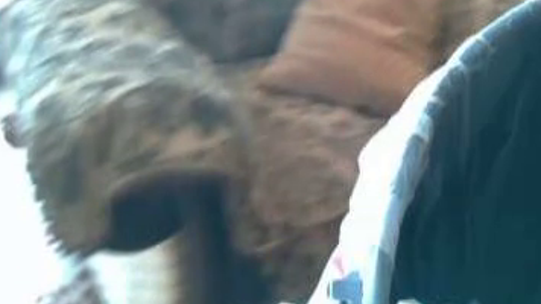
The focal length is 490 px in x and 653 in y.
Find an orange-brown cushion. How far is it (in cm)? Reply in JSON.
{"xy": [362, 38], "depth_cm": 123.4}
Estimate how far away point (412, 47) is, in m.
1.232
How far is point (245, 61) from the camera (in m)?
1.339
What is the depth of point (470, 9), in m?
1.264
